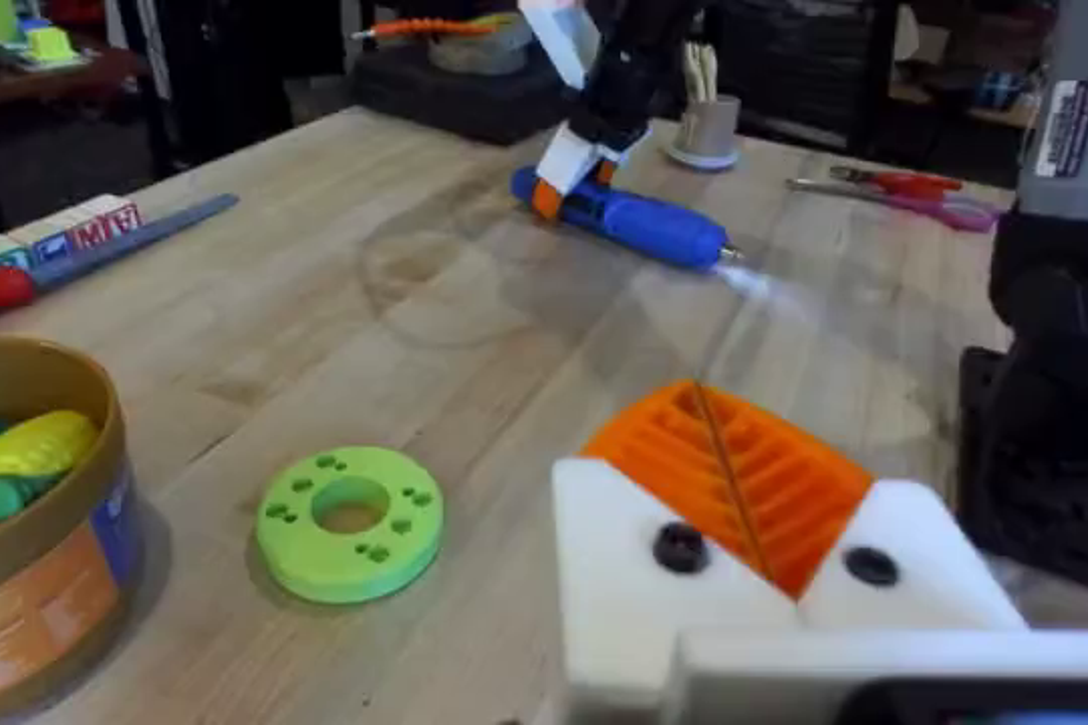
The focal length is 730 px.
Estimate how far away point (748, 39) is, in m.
1.656
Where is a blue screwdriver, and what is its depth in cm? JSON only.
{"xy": [655, 228], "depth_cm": 60.9}
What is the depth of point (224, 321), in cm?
51.6
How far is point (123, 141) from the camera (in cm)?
295.3
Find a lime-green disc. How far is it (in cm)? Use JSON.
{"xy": [351, 506], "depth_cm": 37.5}
